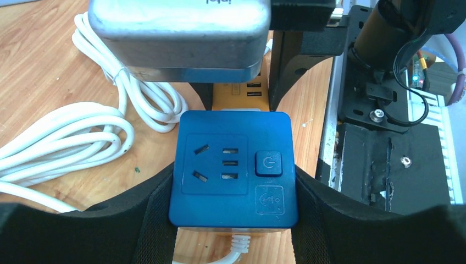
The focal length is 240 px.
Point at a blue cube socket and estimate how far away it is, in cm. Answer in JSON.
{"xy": [233, 189], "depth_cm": 10.9}
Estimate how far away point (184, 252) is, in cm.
18.2
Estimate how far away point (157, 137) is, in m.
0.227
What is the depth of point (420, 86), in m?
0.279
